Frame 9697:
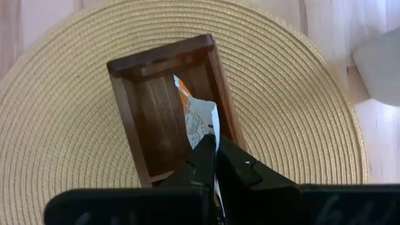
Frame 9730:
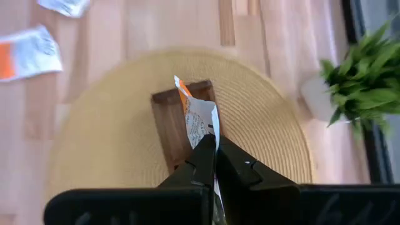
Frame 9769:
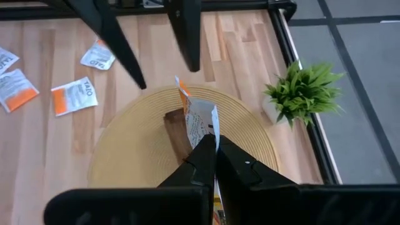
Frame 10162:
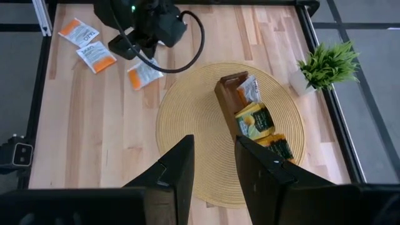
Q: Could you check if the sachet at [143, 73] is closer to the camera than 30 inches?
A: Yes.
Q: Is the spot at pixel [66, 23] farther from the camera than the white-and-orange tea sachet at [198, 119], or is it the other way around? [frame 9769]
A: The spot at pixel [66, 23].
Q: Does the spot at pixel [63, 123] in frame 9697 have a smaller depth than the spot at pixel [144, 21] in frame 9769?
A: Yes.
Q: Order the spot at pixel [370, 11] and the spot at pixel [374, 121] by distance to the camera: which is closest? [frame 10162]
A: The spot at pixel [374, 121].
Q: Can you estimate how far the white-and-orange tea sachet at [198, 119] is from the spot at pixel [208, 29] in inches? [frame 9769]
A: 17.7 inches.
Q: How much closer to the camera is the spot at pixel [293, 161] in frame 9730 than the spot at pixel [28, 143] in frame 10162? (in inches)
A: 5.1 inches.
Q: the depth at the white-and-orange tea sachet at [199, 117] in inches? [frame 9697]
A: 4.4 inches.
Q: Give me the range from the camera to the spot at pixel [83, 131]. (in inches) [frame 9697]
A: 7.4 inches.
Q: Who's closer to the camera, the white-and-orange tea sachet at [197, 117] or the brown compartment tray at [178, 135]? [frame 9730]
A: The white-and-orange tea sachet.
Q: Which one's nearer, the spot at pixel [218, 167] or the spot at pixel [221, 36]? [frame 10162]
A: The spot at pixel [218, 167].
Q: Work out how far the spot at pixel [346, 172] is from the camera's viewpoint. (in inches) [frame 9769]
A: 51.3 inches.
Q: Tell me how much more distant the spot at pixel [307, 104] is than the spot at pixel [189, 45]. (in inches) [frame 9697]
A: 2.6 inches.
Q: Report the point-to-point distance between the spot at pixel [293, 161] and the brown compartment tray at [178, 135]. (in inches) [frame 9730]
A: 6.7 inches.
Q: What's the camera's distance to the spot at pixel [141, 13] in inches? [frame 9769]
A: 19.8 inches.
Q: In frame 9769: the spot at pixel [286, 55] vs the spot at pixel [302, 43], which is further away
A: The spot at pixel [302, 43].
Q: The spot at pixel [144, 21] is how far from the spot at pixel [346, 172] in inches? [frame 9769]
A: 58.5 inches.
